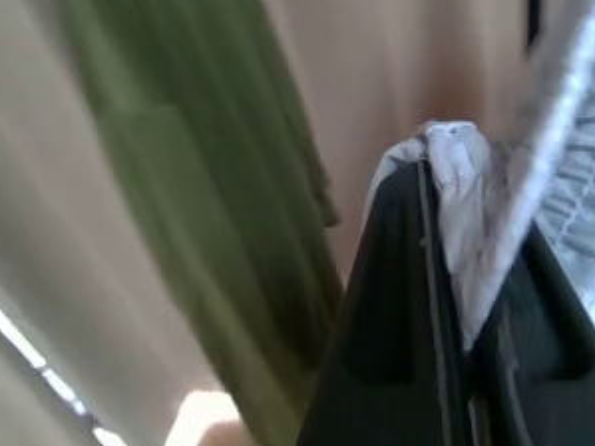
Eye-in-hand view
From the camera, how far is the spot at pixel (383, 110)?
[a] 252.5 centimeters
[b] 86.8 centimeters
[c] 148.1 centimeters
[b] 86.8 centimeters

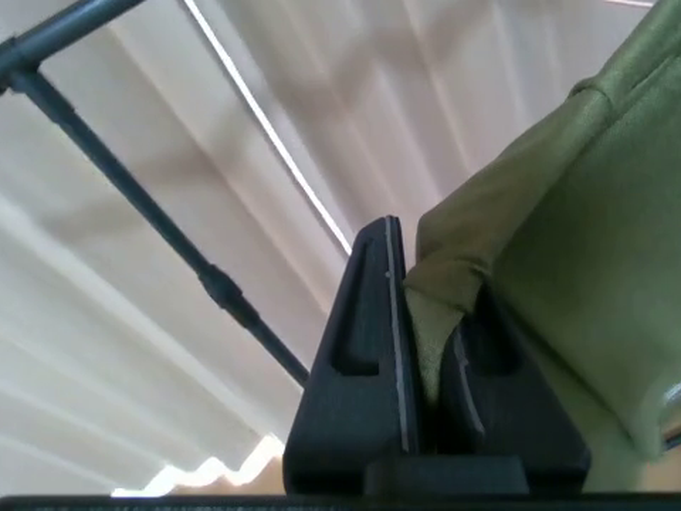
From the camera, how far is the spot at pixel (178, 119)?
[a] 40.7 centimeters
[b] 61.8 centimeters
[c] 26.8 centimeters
[b] 61.8 centimeters

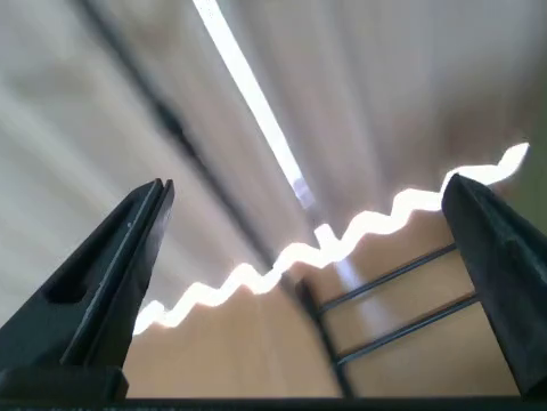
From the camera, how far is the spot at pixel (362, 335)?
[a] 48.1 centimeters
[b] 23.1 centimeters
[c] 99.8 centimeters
[c] 99.8 centimeters

